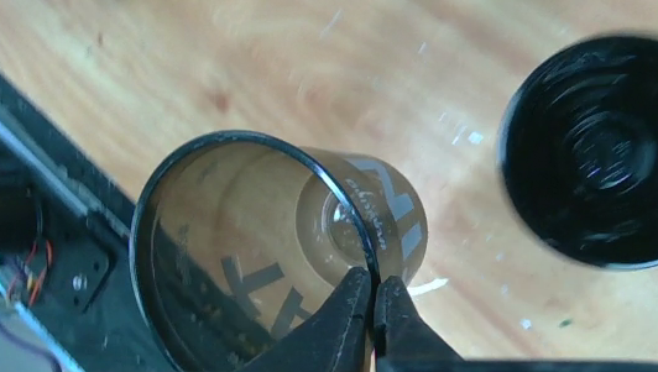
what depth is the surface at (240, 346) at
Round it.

19 centimetres

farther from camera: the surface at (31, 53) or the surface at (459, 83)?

the surface at (31, 53)

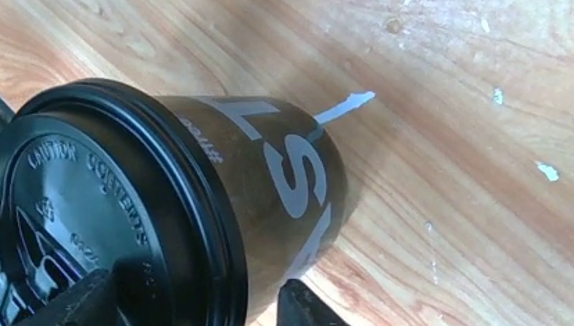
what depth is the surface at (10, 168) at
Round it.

15 centimetres

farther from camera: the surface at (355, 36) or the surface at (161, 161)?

the surface at (355, 36)

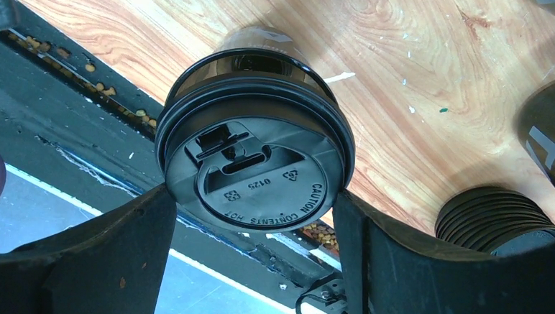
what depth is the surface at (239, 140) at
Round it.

12 centimetres

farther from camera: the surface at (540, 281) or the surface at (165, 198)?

the surface at (165, 198)

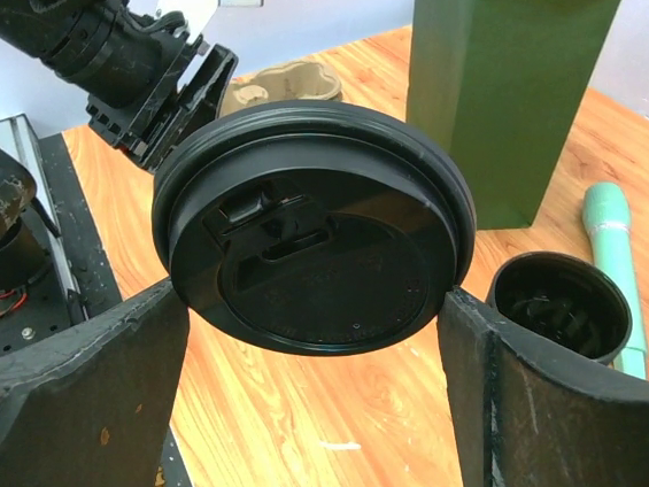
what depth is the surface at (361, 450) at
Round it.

39 centimetres

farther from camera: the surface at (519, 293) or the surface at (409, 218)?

the surface at (519, 293)

